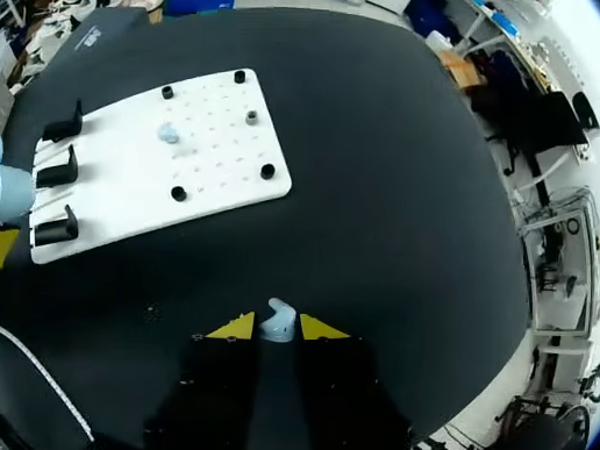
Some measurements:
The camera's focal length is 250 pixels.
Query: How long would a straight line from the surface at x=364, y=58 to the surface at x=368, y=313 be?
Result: 34.1 cm
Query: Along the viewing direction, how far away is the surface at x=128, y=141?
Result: 19.2 cm
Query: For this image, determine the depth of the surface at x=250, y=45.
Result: 25.6 cm
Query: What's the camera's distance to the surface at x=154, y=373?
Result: 16.6 cm
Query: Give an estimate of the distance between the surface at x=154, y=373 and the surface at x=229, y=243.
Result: 14.7 cm
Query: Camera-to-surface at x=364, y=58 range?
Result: 29.6 cm
